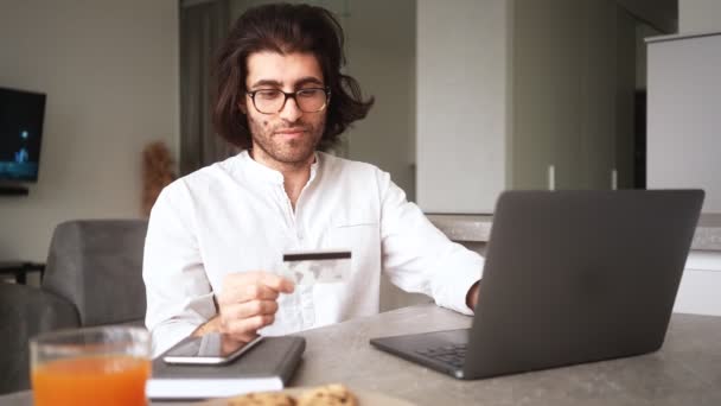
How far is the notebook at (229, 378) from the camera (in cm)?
64.1
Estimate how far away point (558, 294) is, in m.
0.745
